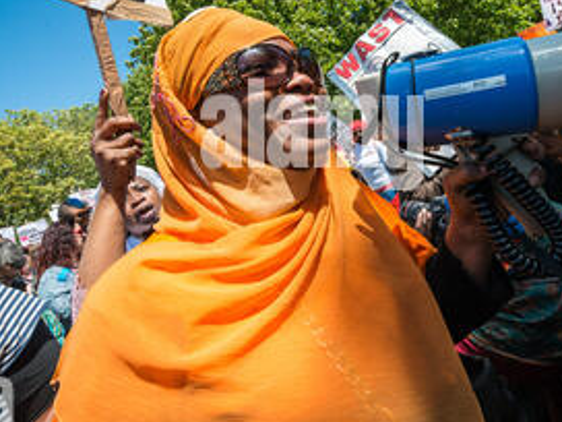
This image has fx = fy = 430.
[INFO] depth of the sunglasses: 561 millimeters
